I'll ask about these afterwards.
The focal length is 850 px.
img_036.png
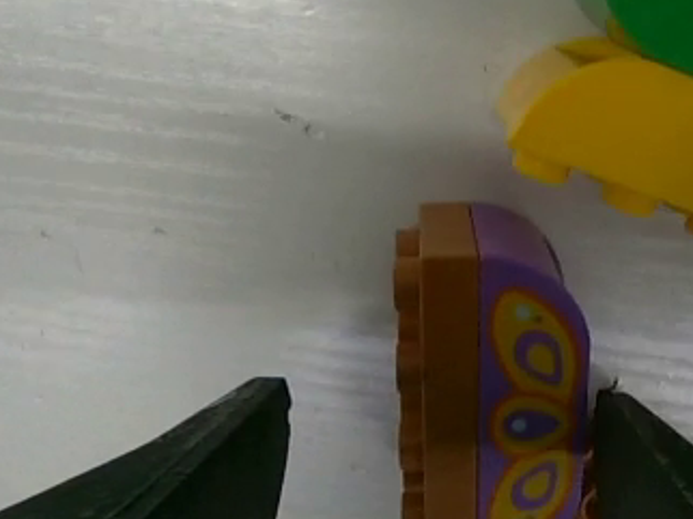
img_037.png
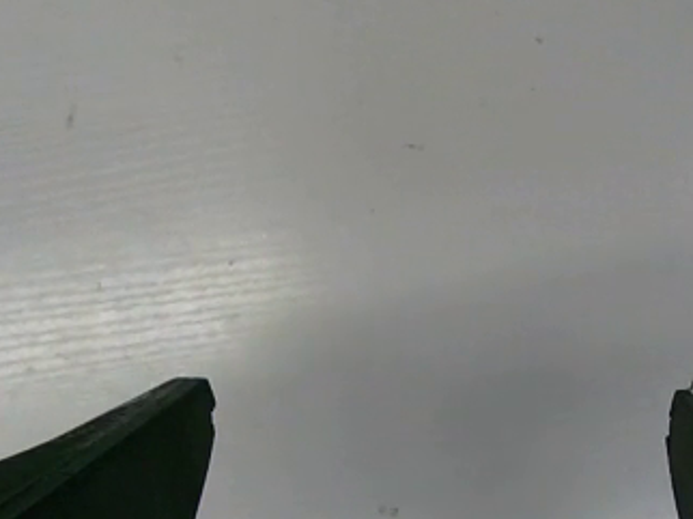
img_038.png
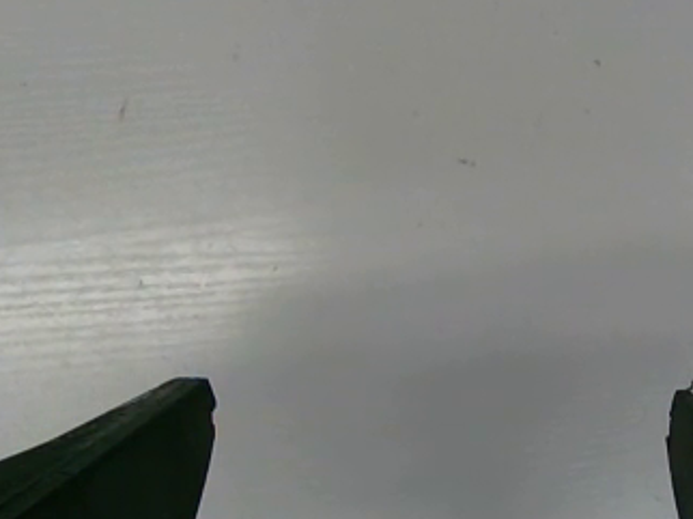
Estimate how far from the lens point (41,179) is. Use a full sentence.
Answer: Measured from the camera, point (41,179) is 353 mm away.
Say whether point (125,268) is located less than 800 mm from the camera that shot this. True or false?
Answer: True
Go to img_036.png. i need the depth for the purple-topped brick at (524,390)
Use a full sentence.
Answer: From where the picture was taken, the purple-topped brick at (524,390) is about 141 mm away.
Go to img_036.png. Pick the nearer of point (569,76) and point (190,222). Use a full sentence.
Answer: Between point (569,76) and point (190,222), the one that comes first in depth is point (569,76).
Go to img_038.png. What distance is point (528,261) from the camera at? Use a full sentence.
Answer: From the look of it, point (528,261) is 369 mm from the camera.
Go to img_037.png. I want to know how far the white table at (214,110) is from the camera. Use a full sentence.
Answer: The depth at the white table at (214,110) is 373 mm.
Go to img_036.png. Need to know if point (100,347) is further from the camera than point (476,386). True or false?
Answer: True
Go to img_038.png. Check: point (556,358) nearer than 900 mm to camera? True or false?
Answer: True
